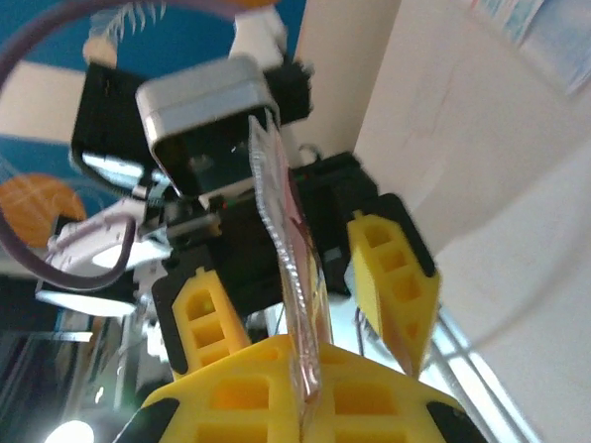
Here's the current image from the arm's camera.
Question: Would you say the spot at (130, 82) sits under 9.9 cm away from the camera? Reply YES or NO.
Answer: NO.

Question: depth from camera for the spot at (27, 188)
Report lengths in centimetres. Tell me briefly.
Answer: Looking through the camera, the spot at (27, 188) is about 70.0 cm away.

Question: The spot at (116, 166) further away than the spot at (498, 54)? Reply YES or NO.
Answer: NO.

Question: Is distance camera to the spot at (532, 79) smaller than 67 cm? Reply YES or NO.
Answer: YES.

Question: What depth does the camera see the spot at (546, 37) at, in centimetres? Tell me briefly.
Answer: In camera coordinates, the spot at (546, 37) has a depth of 33.4 cm.

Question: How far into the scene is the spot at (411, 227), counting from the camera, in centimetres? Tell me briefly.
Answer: The estimated depth of the spot at (411, 227) from the camera is 15.7 cm.

